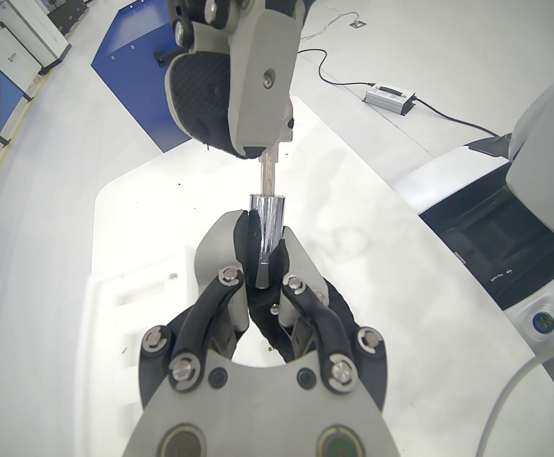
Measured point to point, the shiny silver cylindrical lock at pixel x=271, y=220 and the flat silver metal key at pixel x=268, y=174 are 1 inch apart.
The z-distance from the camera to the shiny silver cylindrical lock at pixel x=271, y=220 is 4 inches.
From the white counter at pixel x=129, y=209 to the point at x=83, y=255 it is 46 inches.
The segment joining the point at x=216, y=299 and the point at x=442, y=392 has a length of 12 inches.
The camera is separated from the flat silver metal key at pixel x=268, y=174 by 4 inches.
